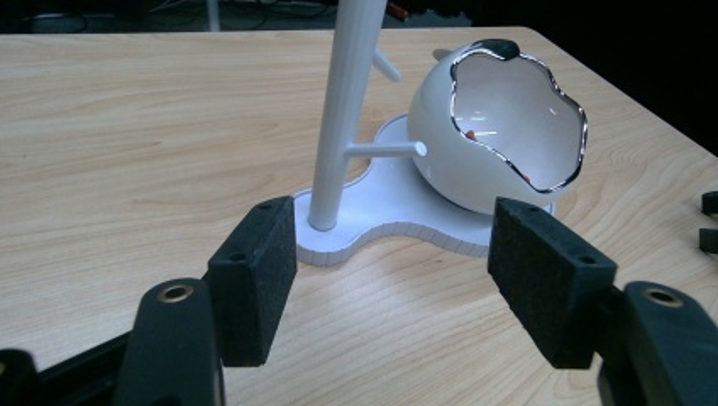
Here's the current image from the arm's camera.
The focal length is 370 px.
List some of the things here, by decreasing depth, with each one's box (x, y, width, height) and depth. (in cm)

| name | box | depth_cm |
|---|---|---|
| white mug tree | [295, 0, 291, 266] | 32.3 |
| white cup | [408, 39, 180, 176] | 32.3 |

